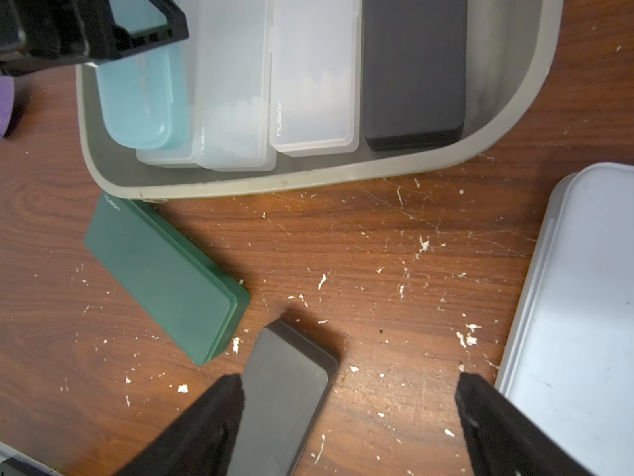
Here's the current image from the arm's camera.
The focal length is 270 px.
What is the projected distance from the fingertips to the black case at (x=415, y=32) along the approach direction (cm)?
14.7 cm from the fingertips.

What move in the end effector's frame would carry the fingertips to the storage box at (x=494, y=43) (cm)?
It's 11.1 cm right, 11.9 cm up and 16.6 cm forward in the gripper's frame.

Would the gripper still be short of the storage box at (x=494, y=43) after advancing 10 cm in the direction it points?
Yep.

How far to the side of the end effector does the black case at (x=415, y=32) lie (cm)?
4.9 cm right, more or less.

